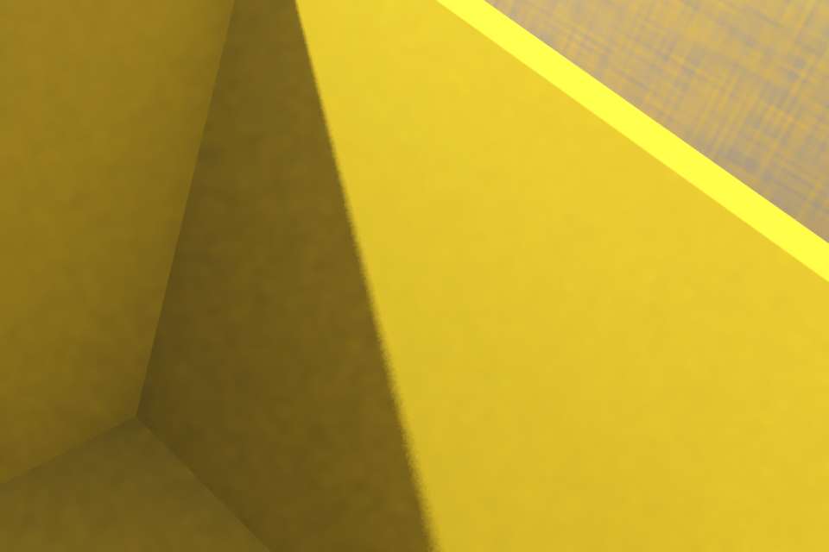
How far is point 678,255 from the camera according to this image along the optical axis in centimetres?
24.4

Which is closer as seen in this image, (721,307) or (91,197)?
(721,307)

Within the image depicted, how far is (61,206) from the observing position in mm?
299

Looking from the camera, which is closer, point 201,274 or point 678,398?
point 678,398

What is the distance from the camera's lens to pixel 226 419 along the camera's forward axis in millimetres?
354

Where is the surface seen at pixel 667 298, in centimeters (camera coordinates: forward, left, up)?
(24.9, -4.7, -0.4)

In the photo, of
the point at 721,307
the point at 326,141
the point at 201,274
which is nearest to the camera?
the point at 721,307

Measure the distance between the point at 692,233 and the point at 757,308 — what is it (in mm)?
17

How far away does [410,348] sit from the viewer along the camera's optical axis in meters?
0.30

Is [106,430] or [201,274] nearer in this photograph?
[201,274]

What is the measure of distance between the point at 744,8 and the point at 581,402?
0.45 meters

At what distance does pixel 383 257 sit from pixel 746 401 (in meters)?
0.09

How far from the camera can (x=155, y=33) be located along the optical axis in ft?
0.94

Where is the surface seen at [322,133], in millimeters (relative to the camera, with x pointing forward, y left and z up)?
(294, 20, 31)

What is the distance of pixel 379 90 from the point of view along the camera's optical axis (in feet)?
0.92

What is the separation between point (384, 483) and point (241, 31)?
11.0 centimetres

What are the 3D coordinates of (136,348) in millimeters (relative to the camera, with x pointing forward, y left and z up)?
(360, 74, -19)

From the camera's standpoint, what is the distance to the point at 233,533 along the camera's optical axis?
0.36 meters

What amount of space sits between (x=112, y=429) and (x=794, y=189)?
0.44 m

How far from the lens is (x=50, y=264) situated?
12.15 inches

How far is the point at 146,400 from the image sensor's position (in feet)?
1.23

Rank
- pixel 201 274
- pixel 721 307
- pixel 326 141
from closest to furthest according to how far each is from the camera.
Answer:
pixel 721 307 < pixel 326 141 < pixel 201 274

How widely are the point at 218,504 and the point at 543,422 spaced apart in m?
0.12
